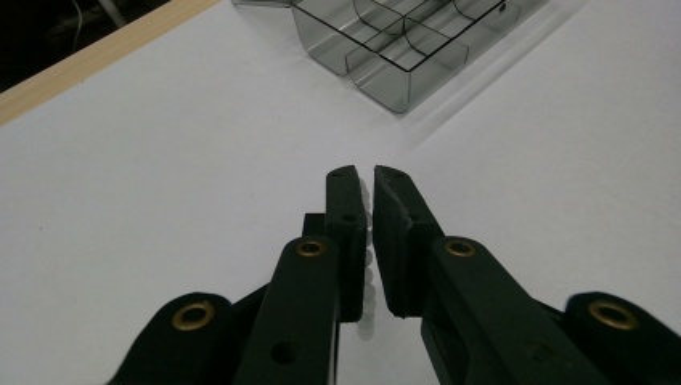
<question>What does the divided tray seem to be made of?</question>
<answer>Clear plastic</answer>
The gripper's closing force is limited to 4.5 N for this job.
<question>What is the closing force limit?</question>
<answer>The closing force is limited to 4.5 N.</answer>
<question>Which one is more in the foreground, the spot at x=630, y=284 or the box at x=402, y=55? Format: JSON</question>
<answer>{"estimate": "spot at x=630, y=284"}</answer>
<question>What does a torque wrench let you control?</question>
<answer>How tightly a fastener is turned</answer>
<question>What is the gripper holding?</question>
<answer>Nothing that can be seen</answer>
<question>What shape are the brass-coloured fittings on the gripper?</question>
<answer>Round, like rings</answer>
